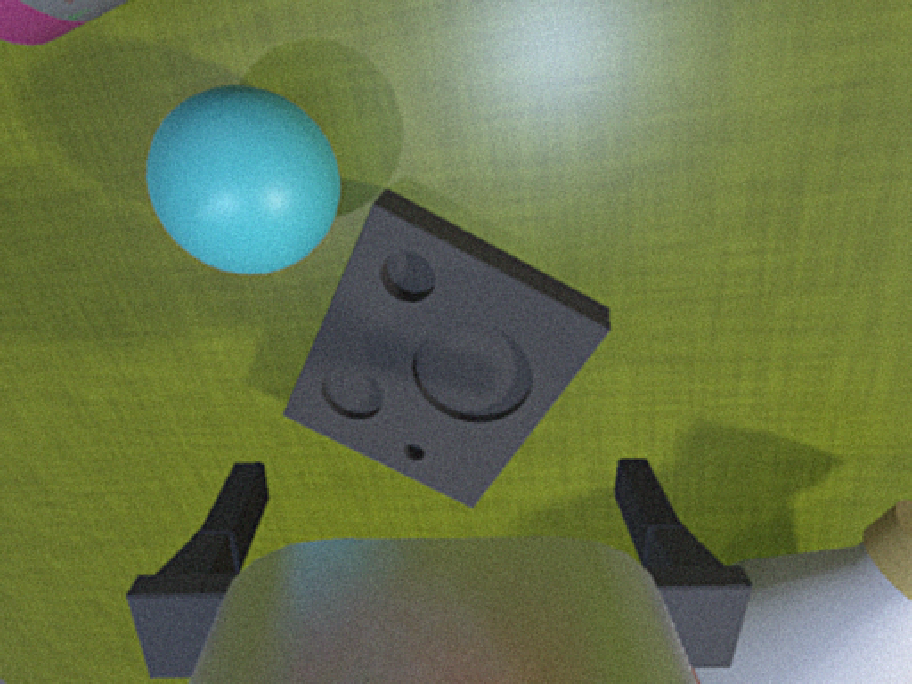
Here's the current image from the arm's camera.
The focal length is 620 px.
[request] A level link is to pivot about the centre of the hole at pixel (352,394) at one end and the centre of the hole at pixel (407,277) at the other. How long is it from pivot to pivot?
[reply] 5.0 cm.
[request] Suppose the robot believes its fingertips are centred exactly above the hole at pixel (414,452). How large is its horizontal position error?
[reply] 3.3 cm.
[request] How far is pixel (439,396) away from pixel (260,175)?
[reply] 9.4 cm.
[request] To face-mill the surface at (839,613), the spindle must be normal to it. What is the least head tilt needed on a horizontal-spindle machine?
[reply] 32°.
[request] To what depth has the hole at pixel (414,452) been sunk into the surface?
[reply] 0.6 cm.
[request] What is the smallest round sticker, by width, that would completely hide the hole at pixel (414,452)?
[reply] 0.8 cm.
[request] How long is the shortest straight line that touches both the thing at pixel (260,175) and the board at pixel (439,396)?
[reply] 0.8 cm.
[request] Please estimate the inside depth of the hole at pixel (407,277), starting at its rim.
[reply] 0.7 cm.
